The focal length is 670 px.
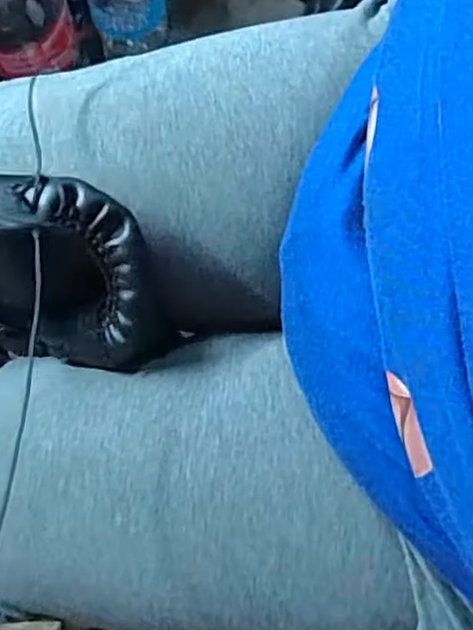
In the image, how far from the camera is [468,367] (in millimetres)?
198

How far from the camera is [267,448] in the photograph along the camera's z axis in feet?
1.03

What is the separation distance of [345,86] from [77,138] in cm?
13.3

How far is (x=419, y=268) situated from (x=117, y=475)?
0.17 metres

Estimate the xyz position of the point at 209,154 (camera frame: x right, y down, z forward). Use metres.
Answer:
(-0.013, -0.077, 0.316)

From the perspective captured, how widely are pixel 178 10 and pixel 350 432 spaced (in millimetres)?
648

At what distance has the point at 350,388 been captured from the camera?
10.99 inches

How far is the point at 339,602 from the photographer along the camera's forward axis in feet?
1.01

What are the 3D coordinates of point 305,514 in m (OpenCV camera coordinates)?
(0.030, 0.087, 0.306)

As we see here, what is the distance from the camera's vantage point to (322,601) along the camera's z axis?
0.31 meters

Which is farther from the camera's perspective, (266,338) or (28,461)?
(266,338)

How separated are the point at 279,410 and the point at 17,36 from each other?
0.43m

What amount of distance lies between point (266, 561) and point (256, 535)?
12 mm

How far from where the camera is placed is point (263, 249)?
0.34 metres

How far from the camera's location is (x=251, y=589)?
1.006 ft

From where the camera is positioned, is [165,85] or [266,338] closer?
[165,85]

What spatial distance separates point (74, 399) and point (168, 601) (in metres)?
0.10

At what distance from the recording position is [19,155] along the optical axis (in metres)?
0.32

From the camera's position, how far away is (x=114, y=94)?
32.6 cm

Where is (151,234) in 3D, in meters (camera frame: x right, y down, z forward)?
(-0.042, -0.040, 0.329)
